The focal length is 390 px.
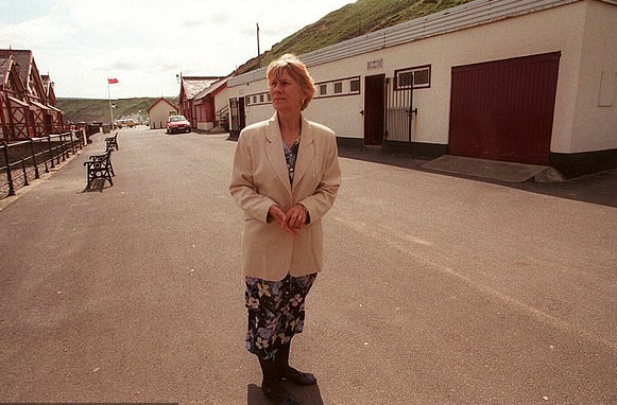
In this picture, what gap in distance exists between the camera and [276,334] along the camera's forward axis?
2.43 metres

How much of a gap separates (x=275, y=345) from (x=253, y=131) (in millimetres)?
1330

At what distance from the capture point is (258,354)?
7.83 feet

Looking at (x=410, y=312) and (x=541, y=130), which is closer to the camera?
(x=410, y=312)

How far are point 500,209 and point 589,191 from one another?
242 centimetres

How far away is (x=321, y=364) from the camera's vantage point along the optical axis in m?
2.72

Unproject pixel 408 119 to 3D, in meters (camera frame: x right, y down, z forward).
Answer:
(3.25, -2.72, 12.80)

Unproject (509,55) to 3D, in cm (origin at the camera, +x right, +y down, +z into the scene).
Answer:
(486, -357, 956)

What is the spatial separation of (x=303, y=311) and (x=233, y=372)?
25.1 inches

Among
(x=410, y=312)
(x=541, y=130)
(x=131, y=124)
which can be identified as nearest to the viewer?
(x=410, y=312)

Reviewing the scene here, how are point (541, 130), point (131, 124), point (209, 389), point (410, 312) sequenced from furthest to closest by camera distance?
point (131, 124) > point (541, 130) > point (410, 312) > point (209, 389)

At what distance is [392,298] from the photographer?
3.60 meters

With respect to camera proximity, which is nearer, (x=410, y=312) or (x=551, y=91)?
(x=410, y=312)

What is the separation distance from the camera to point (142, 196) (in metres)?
8.38

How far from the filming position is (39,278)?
4.22m

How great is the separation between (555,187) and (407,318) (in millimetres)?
6445

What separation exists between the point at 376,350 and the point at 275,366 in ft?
2.53

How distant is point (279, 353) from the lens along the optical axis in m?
2.53

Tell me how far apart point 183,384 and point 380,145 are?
13.3 meters

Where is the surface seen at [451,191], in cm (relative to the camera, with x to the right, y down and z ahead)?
(287, -23, 791)

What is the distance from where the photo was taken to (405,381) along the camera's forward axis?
2.52m

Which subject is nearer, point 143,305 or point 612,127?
point 143,305

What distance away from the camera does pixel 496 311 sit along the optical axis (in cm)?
335
